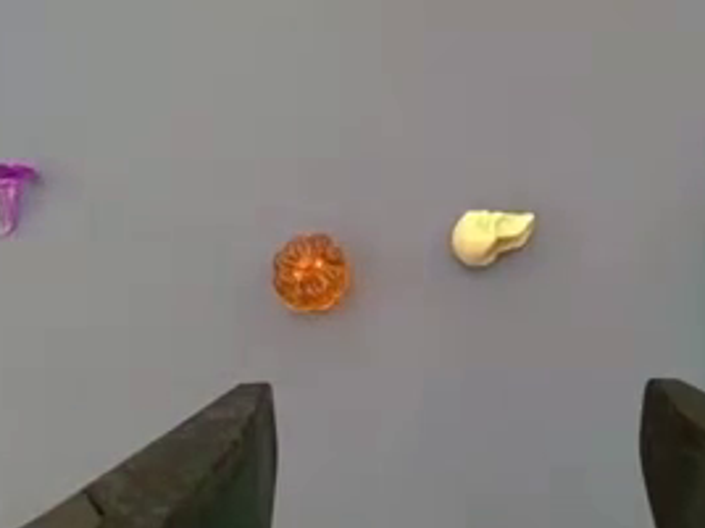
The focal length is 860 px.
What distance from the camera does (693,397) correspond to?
0.316 feet

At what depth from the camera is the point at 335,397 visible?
0.828 ft

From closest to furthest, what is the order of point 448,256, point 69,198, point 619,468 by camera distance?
point 619,468 < point 448,256 < point 69,198

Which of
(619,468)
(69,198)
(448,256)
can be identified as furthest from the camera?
(69,198)

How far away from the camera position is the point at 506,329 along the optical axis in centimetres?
25.2

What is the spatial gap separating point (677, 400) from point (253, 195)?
19.6 centimetres

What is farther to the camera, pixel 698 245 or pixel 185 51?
pixel 185 51

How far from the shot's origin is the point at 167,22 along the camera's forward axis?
300mm

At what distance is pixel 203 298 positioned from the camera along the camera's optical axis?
0.268m

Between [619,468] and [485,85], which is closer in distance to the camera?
[619,468]

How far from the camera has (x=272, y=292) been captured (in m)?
0.265

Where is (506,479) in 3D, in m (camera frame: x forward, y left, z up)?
(0.239, -0.044, -0.061)

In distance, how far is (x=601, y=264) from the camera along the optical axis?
0.835 feet

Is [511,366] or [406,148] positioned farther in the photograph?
[406,148]

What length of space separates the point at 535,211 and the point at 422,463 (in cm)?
8.4

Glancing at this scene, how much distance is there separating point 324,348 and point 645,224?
10.4 cm

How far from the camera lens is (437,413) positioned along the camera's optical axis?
24.7 centimetres

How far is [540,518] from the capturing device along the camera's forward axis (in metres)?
0.234

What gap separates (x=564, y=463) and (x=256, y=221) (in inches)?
4.68

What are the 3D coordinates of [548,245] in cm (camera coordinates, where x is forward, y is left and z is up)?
(25.9, -6.0, 0.5)

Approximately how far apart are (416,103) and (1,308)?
14.8 cm

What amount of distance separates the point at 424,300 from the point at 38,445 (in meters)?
0.125

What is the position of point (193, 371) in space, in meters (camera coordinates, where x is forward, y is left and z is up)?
(0.261, 0.048, -0.033)
